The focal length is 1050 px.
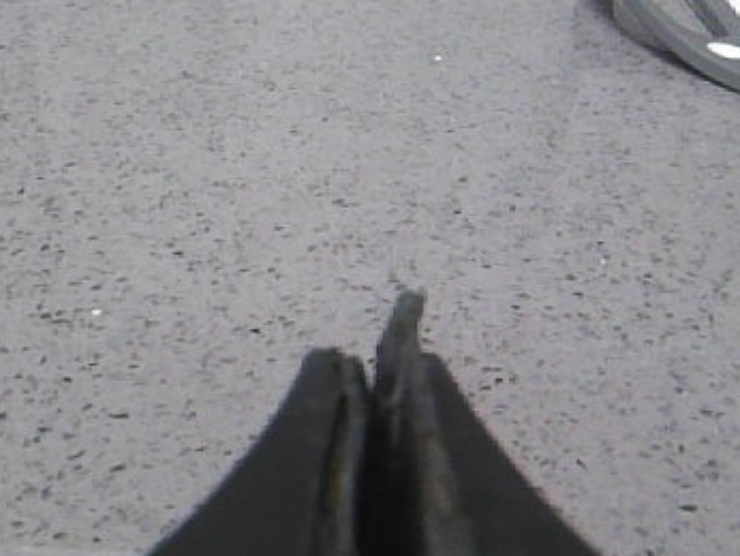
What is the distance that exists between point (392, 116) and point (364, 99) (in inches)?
0.60

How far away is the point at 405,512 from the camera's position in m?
0.096

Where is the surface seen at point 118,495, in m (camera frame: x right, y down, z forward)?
(-0.045, 0.039, 0.195)

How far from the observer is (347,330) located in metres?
0.242

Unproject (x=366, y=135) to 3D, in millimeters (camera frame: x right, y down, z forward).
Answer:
(-1, -45, 328)

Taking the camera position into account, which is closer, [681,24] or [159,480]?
[159,480]

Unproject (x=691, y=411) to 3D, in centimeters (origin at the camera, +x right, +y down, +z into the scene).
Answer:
(6.9, 2.8, 22.8)

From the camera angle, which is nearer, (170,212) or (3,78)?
(170,212)

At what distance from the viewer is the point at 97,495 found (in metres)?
0.196

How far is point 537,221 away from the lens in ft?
0.955

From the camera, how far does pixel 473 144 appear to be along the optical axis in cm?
32.8

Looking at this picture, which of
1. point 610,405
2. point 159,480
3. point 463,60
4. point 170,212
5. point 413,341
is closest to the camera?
point 413,341

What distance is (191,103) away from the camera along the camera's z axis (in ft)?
1.106

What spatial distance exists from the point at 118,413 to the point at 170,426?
0.037 ft

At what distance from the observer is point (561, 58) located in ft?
1.305

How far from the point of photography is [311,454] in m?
0.095

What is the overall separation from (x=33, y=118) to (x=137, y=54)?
0.060m

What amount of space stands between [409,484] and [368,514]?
1.6cm

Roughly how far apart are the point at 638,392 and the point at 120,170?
155 millimetres

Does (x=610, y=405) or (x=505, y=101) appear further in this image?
(x=505, y=101)

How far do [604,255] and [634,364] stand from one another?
47 millimetres

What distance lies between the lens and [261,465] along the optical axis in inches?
3.66

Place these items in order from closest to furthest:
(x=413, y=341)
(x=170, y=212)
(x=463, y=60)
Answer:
(x=413, y=341) < (x=170, y=212) < (x=463, y=60)
